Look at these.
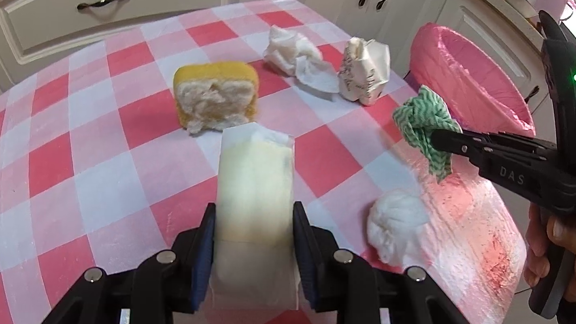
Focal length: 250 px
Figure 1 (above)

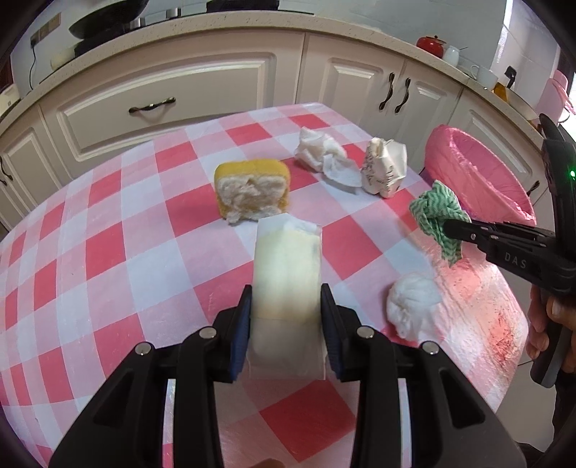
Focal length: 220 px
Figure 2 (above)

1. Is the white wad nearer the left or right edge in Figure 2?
right
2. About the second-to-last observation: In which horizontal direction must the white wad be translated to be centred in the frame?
left
